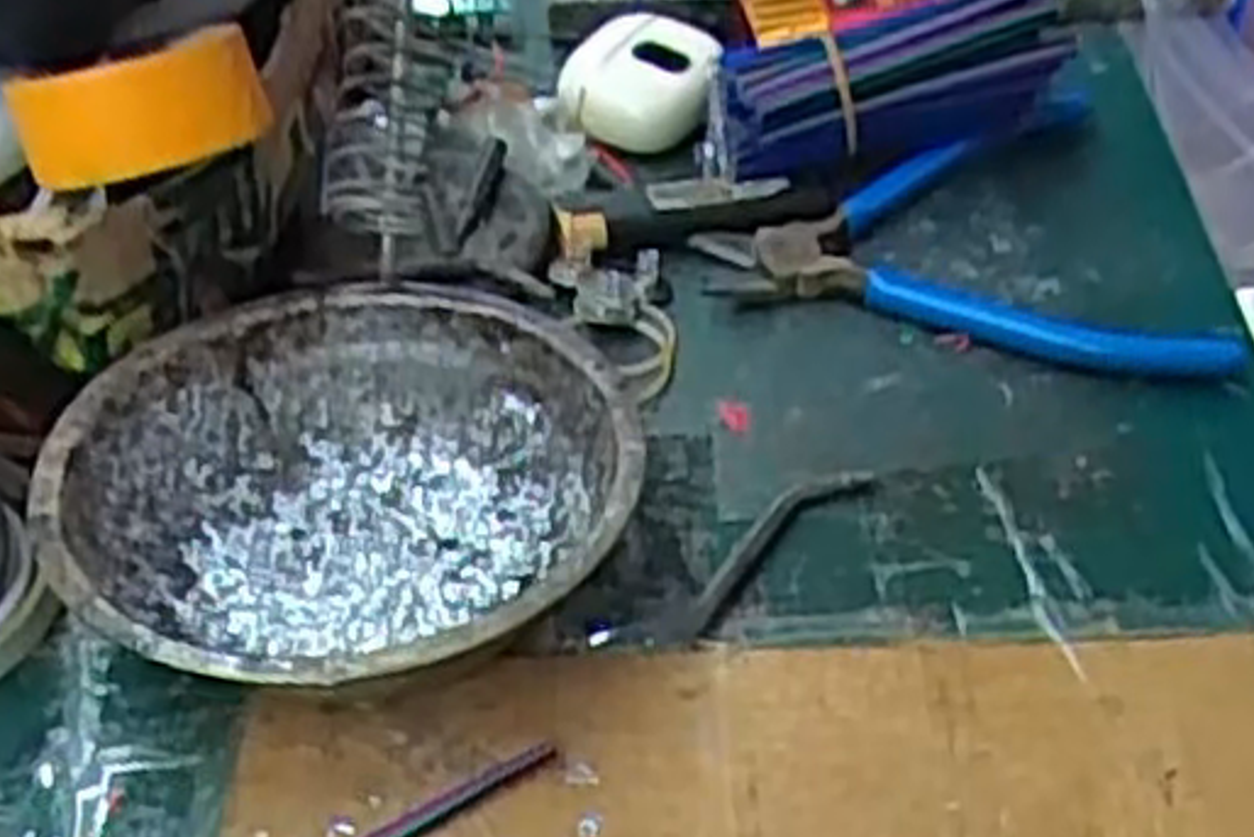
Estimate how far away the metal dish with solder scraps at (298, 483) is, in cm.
37.3
